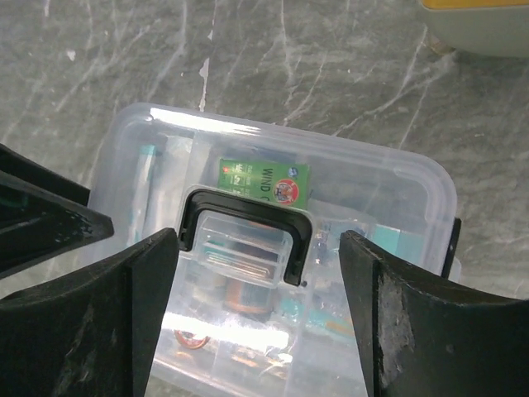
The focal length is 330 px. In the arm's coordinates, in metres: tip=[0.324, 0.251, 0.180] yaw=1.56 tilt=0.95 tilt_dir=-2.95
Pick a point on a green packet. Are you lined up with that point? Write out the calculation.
Green packet: pixel (274, 182)
Where the gripper would land if lowered vertically: (281, 228)
Offset right in the image ~ -0.006 m
Offset up in the image ~ 0.027 m
Image right, in the arm's axes = (cos(yaw), sin(yaw)) = (cos(1.56), sin(1.56)) = (0.011, 1.000)
Image up, in the arm's axes = (-sin(yaw), cos(yaw)) = (-1.000, 0.011)
Move = offset right * image right + offset up * image up = -0.006 * (0.011, 1.000) + 0.027 * (-1.000, 0.011) = (-0.027, -0.006) m
Goal = tip + move = (0.324, 0.251) + (-0.027, -0.006) = (0.297, 0.245) m
Length of the move = sqrt((-0.027)**2 + (-0.006)**2) = 0.028 m
Lined up (within 0.02 m)? 0.028 >= 0.02, so no
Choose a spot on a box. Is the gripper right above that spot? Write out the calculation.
Box: pixel (258, 324)
Where the gripper would land if lowered vertically: (281, 228)
Offset right in the image ~ -0.016 m
Offset up in the image ~ -0.057 m
Image right, in the arm's axes = (cos(yaw), sin(yaw)) = (cos(1.56), sin(1.56)) = (0.011, 1.000)
Image up, in the arm's axes = (-sin(yaw), cos(yaw)) = (-1.000, 0.011)
Move = offset right * image right + offset up * image up = -0.016 * (0.011, 1.000) + (-0.057) * (-1.000, 0.011) = (0.057, -0.017) m
Goal = tip + move = (0.324, 0.251) + (0.057, -0.017) = (0.381, 0.234) m
Length of the move = sqrt(0.057**2 + (-0.017)**2) = 0.059 m
Lined up (within 0.02 m)? 0.059 >= 0.02, so no
